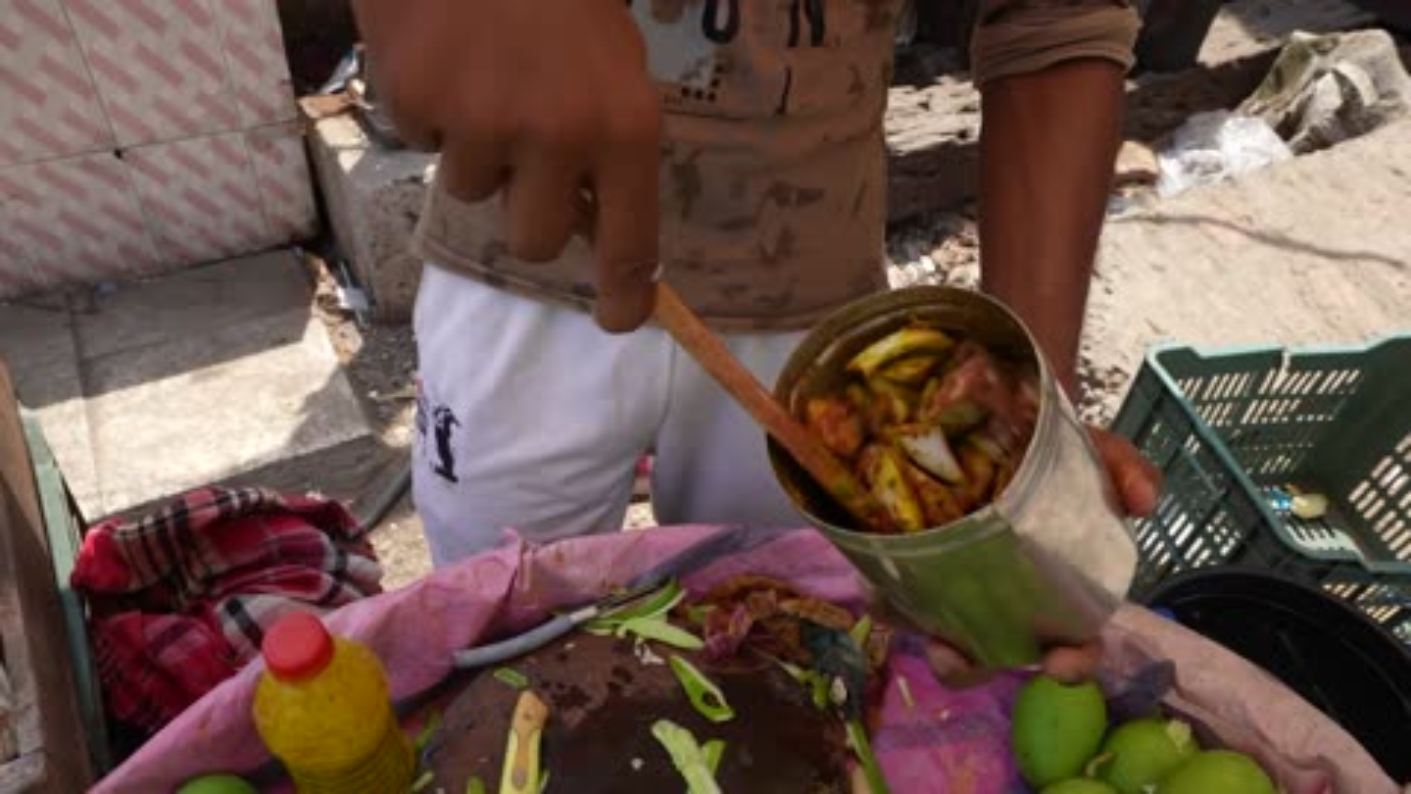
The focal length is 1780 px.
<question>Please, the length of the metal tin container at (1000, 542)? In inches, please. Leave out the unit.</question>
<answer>7.5</answer>
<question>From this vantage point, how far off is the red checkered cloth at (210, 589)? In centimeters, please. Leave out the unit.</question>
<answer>123.3</answer>
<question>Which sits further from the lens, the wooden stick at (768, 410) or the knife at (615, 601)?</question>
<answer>knife</answer>
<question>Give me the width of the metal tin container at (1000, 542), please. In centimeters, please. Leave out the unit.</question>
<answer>12.4</answer>
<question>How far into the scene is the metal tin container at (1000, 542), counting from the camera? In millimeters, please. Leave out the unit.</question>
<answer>801</answer>
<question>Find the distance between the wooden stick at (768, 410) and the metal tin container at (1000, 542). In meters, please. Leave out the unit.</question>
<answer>0.125</answer>
